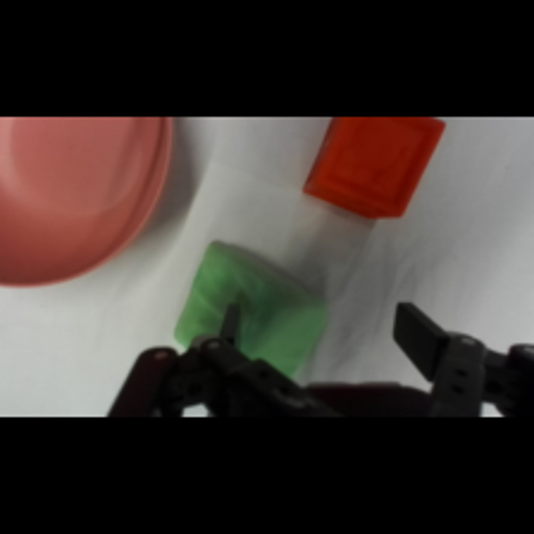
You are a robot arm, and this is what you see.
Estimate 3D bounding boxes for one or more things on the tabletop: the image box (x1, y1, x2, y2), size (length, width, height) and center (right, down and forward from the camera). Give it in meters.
1. red plastic cube: [305, 117, 446, 219]; [0.057, 0.057, 0.053]; [0.060, -0.065, 0.186] m

